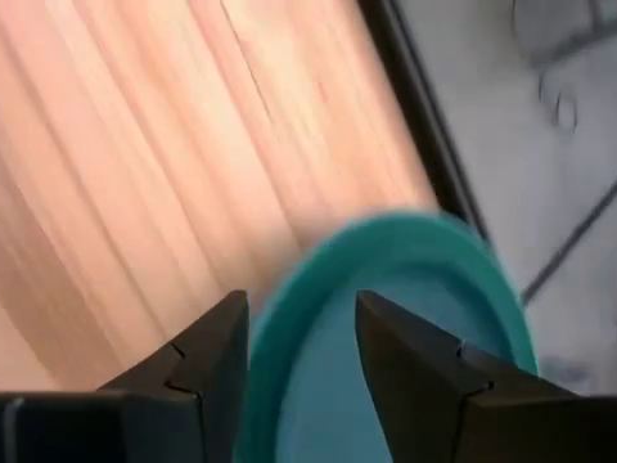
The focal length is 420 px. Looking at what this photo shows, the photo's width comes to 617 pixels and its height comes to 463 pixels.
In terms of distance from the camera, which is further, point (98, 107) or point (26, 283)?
point (98, 107)

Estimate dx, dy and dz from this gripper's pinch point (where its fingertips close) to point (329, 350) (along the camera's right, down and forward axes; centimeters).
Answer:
(1.0, 4.0, 9.7)

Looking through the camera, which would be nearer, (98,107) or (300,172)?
(98,107)

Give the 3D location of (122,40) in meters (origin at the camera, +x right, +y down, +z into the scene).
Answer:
(-0.090, -0.093, 0.193)

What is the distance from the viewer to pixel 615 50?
301.4 centimetres

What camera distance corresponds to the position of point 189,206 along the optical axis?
0.205m

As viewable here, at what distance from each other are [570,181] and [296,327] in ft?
8.874

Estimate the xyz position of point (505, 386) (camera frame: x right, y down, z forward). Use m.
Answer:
(0.029, 0.023, 0.064)

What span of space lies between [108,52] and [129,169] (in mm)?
57

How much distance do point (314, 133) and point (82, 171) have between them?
0.448 ft

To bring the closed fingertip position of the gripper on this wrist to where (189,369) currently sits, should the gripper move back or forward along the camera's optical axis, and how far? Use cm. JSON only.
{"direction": "back", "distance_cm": 4.7}

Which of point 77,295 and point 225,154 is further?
point 225,154

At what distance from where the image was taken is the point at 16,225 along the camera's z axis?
15.9 cm

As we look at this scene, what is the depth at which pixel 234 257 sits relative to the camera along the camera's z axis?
21.6 cm

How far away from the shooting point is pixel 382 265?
230 mm

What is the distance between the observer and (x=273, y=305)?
0.191 meters

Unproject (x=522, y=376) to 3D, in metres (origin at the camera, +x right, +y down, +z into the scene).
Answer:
(0.033, 0.022, 0.067)

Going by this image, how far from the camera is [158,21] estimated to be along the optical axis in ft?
0.674

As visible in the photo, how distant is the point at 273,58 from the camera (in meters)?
0.246

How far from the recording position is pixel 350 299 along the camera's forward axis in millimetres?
216

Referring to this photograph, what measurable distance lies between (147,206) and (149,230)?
0.038 ft

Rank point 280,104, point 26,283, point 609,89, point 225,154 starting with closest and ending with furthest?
point 26,283
point 225,154
point 280,104
point 609,89

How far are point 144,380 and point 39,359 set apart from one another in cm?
13.5

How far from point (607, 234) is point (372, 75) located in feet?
9.704

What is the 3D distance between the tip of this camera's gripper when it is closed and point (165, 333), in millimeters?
109

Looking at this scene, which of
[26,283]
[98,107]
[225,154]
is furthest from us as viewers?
[225,154]

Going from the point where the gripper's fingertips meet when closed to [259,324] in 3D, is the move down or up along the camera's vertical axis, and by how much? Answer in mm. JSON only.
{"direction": "down", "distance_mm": 23}
